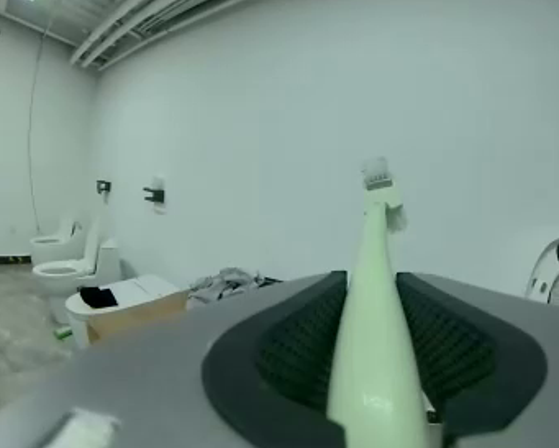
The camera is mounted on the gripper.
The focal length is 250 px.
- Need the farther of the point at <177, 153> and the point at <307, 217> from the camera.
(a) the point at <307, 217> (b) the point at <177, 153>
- b
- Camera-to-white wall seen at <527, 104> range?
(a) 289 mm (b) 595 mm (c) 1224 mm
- b
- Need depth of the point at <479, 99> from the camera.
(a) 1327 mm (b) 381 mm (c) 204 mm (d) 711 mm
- d
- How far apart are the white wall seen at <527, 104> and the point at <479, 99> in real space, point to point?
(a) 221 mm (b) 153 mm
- a
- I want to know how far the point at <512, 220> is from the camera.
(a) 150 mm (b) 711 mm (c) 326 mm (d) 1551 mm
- b
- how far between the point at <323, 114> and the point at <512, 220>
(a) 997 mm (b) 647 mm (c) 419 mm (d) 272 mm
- a
